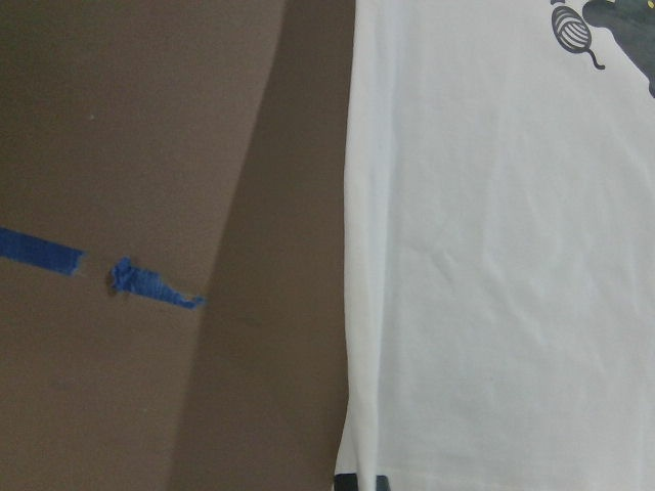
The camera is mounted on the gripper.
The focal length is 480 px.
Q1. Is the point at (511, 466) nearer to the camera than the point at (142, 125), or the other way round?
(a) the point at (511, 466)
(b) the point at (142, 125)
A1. b

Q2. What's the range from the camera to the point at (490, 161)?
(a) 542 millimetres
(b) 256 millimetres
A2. b

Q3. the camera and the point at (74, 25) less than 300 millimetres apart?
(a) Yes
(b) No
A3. a

